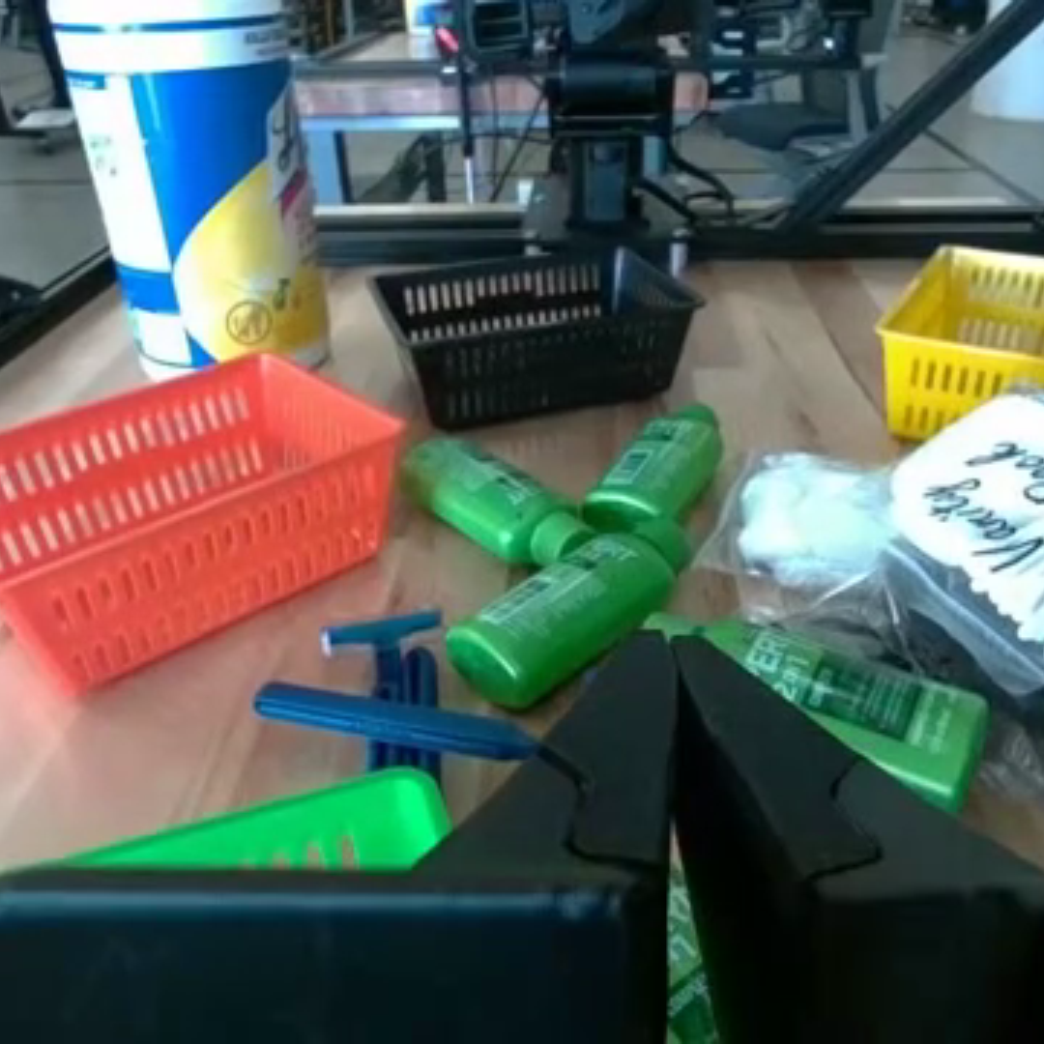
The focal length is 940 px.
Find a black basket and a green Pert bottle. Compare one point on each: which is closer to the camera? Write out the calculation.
Black basket: pixel (537, 334), depth ~ 45.7 cm
Green Pert bottle: pixel (906, 720), depth ~ 26.0 cm
Compare the depths: 26.0 < 45.7
Closer: green Pert bottle
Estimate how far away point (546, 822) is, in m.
0.07
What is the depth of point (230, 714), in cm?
31.0
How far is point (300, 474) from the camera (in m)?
0.33
